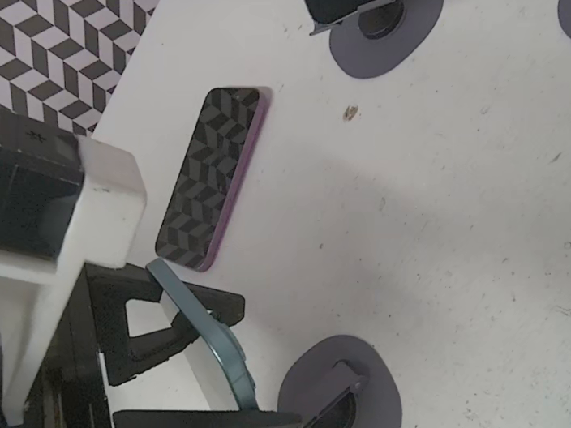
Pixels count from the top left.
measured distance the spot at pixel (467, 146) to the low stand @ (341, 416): 16.9 cm
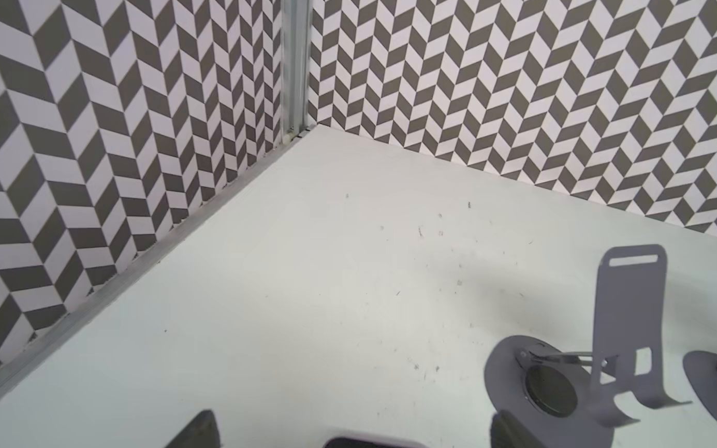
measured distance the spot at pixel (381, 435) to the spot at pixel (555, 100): 44.6 cm
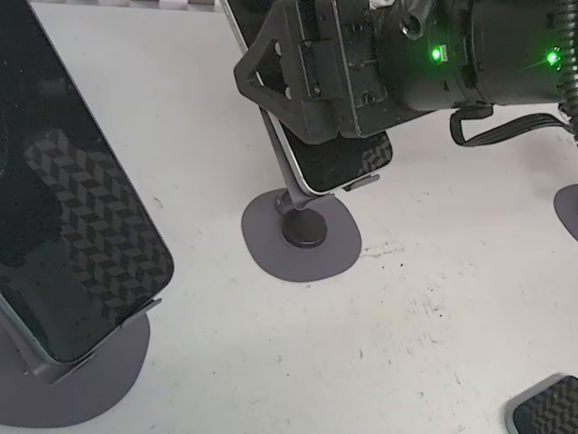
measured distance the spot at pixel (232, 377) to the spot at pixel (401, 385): 10.5 cm
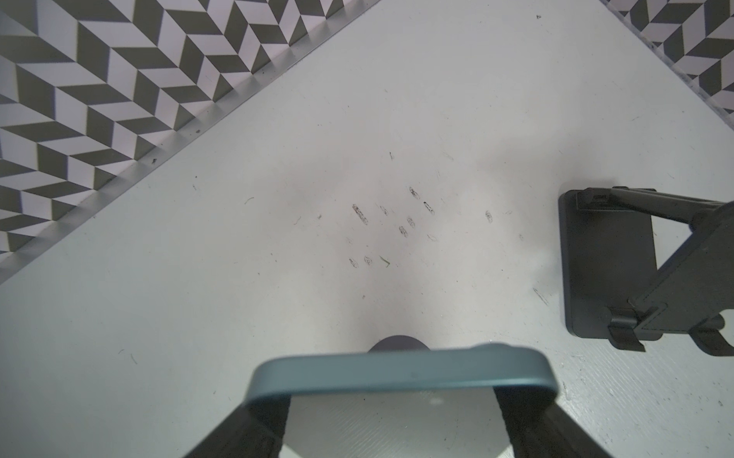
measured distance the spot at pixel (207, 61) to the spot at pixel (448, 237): 28.0 cm
